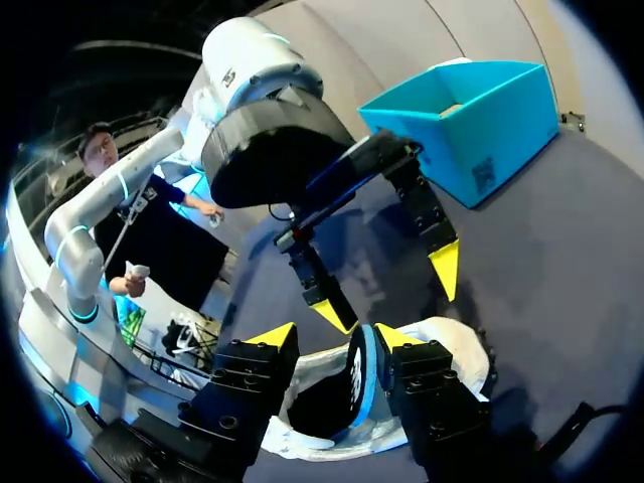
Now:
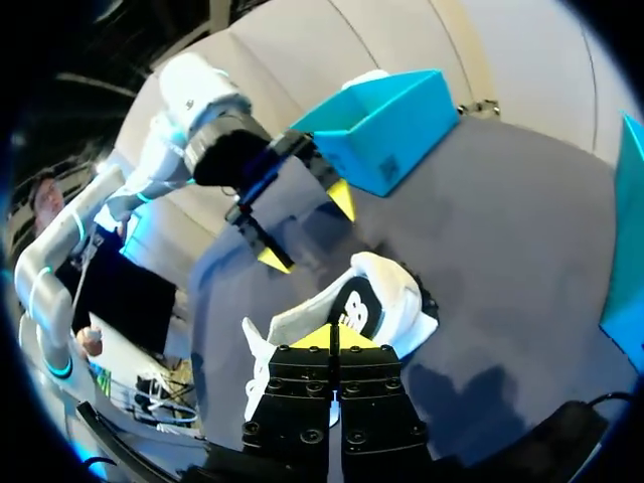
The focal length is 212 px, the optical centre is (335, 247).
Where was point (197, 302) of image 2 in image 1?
[243, 274]
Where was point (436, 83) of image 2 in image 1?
[539, 79]
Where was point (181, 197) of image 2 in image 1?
hidden
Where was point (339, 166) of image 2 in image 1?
[424, 159]
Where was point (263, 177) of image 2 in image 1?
moved
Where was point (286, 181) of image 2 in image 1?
hidden
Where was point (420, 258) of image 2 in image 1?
[498, 308]
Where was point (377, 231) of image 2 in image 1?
hidden
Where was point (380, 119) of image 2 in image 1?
[481, 109]
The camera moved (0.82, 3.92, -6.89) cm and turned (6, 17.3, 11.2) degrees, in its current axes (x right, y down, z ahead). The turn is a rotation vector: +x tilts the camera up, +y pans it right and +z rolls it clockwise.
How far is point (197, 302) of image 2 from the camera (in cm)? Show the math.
In image 1: (243, 274)
Lens distortion: too large to triangulate
Estimated depth ≈ 58.8 cm
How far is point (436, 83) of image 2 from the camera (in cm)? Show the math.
In image 1: (539, 79)
Lens distortion: too large to triangulate
Estimated depth ≈ 30.0 cm
